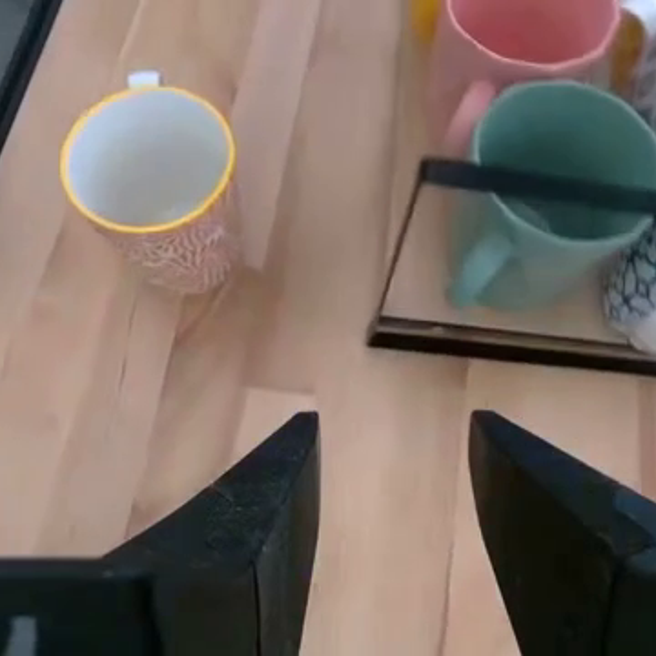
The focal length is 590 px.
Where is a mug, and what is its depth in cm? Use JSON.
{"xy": [150, 148], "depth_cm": 32.4}
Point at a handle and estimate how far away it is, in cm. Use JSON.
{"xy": [489, 254], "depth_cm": 25.8}
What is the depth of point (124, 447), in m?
0.346
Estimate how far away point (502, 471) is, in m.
0.088
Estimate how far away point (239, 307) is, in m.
0.379
